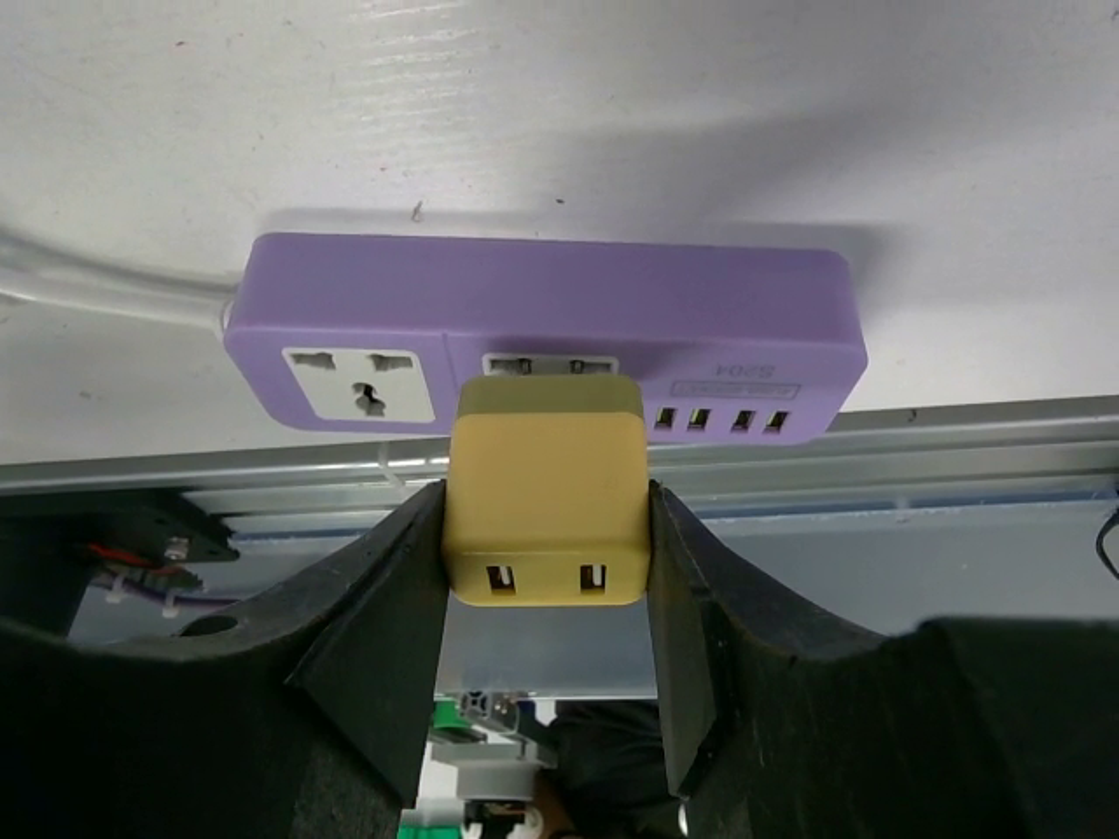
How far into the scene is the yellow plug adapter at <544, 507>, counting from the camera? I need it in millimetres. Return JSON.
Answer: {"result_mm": 134}
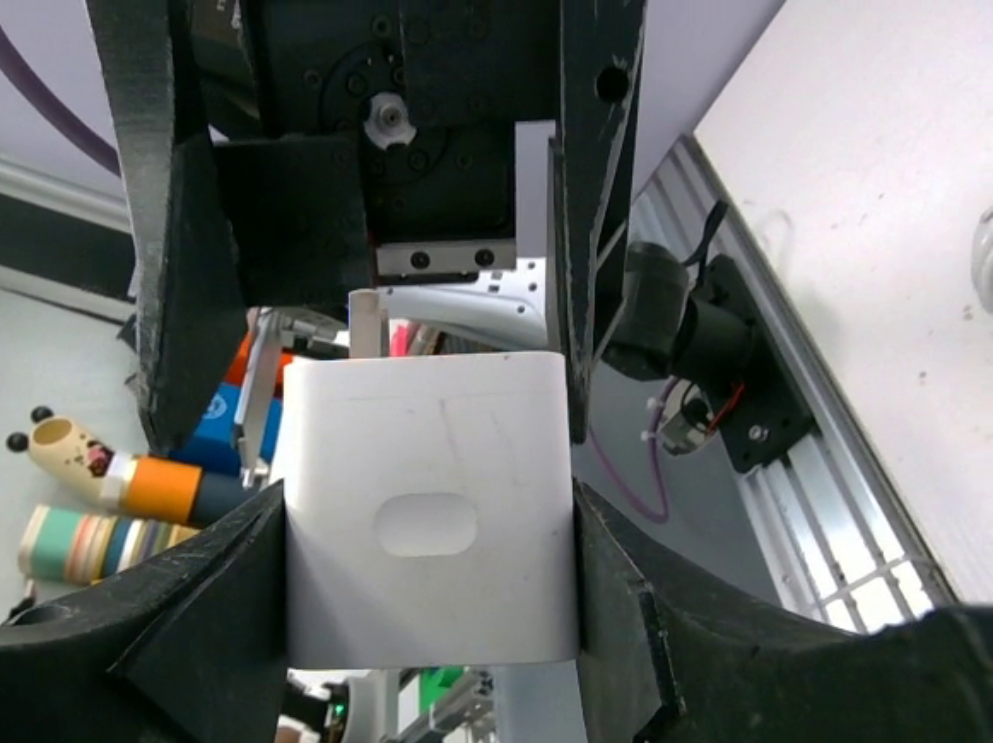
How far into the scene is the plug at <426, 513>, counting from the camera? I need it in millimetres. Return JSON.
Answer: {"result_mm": 119}
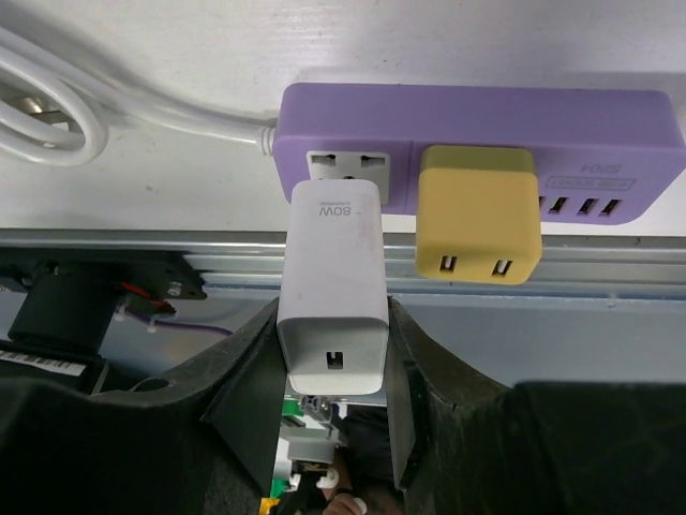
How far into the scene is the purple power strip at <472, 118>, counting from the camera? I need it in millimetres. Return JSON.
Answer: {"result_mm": 160}
